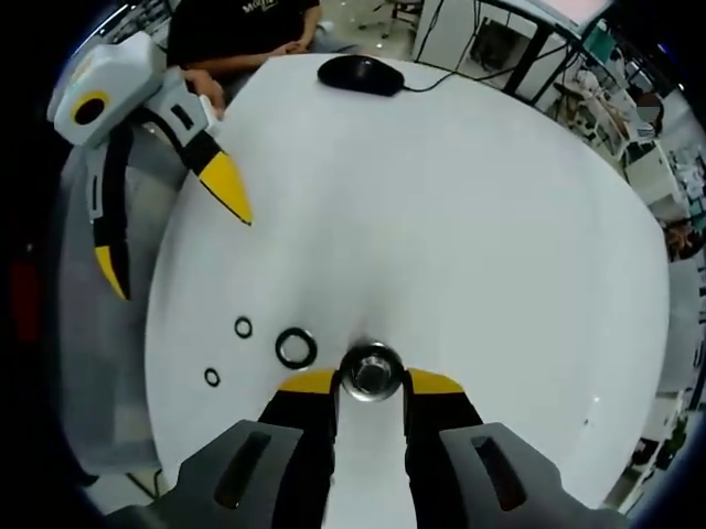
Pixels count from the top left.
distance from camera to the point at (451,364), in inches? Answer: 6.9
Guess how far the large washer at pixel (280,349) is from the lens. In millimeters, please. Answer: 175
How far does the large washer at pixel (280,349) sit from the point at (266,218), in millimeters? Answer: 115
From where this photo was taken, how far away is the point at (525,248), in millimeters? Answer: 194
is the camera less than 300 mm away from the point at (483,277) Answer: yes
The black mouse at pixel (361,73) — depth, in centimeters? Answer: 20.9
